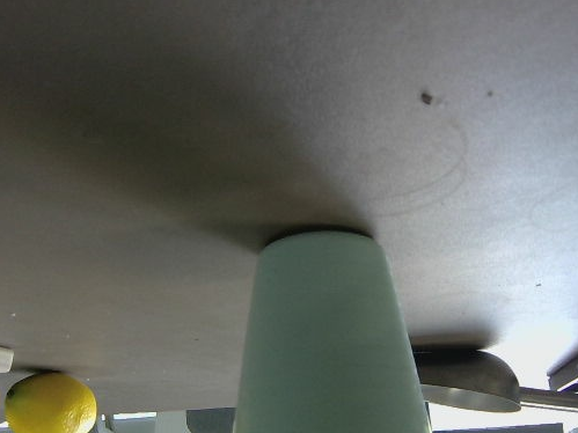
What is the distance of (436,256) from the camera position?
25.3 centimetres

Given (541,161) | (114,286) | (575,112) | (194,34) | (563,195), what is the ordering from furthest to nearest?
(114,286) > (563,195) > (541,161) > (575,112) > (194,34)

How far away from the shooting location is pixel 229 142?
15.7cm

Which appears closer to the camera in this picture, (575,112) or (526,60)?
(526,60)

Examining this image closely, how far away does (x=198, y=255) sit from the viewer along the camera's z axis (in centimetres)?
24.1

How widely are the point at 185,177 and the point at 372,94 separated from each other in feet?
0.228

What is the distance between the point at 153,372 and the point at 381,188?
1.365ft

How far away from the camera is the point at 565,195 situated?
0.645 feet

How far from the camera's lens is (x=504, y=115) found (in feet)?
0.486

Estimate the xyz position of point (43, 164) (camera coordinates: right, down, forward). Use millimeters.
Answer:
(-75, -16, 165)

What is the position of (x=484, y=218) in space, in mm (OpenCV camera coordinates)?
(78, 1, 213)

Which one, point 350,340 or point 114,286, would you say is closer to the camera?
point 350,340

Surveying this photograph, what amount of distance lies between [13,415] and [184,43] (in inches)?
18.36

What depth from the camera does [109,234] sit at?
216 mm

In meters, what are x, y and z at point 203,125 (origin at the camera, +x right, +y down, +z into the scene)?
(-0.024, -0.025, 0.148)

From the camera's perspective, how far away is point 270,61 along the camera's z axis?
12.5 centimetres

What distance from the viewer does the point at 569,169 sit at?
179 millimetres

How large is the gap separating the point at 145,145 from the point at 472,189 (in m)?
0.113

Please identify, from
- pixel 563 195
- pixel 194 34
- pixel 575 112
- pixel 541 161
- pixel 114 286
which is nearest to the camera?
pixel 194 34

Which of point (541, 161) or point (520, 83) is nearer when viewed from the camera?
point (520, 83)

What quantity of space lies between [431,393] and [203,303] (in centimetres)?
29.5

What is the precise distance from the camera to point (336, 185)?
18.4 centimetres

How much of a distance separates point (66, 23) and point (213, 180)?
7.5 centimetres
